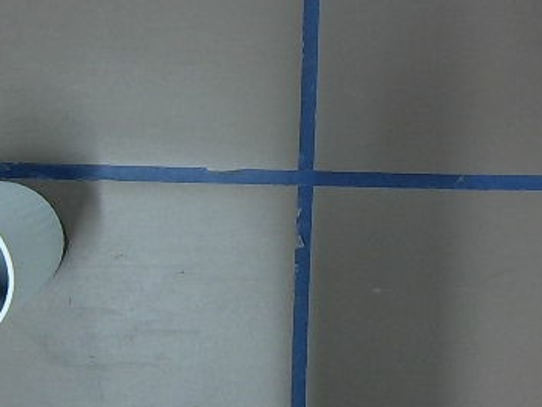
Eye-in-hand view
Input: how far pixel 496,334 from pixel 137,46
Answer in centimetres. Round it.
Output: 30cm.
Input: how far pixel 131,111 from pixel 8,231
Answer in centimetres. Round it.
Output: 11cm.
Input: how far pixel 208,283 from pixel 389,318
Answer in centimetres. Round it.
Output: 12cm.
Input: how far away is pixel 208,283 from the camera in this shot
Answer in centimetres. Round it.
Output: 47cm.
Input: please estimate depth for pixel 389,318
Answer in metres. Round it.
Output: 0.47m.
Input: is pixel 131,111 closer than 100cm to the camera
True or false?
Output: True.
